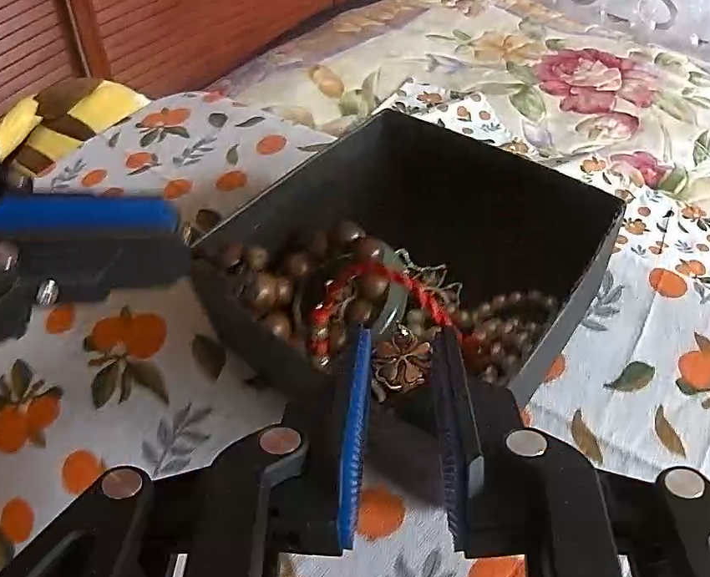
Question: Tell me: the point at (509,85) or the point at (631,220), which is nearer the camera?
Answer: point at (631,220)

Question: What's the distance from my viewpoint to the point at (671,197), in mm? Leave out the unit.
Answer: 645

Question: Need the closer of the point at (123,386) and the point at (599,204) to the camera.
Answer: point at (599,204)

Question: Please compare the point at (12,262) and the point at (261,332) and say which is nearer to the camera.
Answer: point at (12,262)

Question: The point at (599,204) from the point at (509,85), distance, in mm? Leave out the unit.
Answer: 810

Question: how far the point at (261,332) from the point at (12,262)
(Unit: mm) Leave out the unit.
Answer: 86

